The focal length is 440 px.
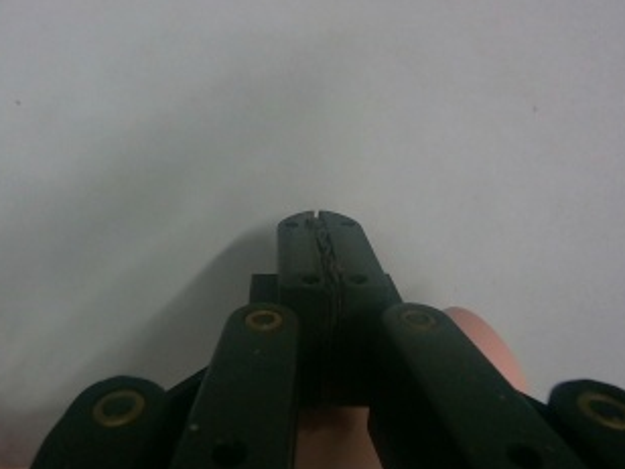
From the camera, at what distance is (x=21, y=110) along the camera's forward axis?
0.370ft

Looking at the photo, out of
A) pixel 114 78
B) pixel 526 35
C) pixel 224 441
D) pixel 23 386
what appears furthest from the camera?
pixel 526 35

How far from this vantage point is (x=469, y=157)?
134 mm

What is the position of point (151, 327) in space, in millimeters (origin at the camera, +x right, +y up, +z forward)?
(-40, -23, 105)

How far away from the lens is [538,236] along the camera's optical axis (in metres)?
0.131

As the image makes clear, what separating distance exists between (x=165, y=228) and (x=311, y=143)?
47mm

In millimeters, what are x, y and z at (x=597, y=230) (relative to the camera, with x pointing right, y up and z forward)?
(83, 1, 135)

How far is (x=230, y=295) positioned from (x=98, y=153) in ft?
0.172

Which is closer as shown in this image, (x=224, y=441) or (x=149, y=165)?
(x=224, y=441)

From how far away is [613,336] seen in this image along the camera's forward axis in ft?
0.419

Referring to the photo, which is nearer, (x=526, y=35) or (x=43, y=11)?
(x=43, y=11)

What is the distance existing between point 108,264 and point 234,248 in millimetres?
32

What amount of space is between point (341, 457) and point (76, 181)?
0.302 feet

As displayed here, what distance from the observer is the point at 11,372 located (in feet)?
0.318

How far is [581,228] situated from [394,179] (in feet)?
0.187

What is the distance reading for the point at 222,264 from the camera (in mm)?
113

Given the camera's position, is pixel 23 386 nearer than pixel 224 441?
No

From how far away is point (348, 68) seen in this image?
0.441ft

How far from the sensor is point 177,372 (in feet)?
0.341

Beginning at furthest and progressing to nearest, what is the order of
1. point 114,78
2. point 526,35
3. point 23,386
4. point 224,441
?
point 526,35 > point 114,78 > point 23,386 > point 224,441

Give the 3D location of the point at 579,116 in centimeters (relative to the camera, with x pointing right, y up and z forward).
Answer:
(8.3, 3.7, 14.5)

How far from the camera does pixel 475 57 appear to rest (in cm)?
14.4
